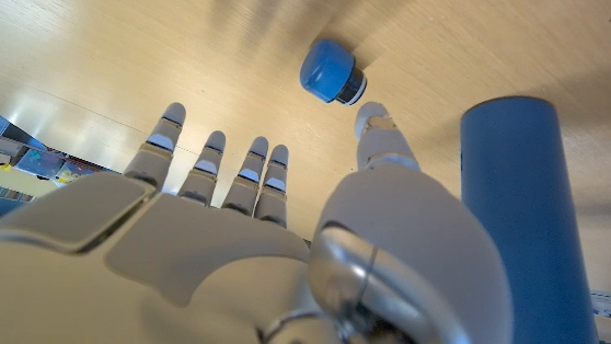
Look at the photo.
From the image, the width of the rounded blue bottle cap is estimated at 6.0 centimeters.
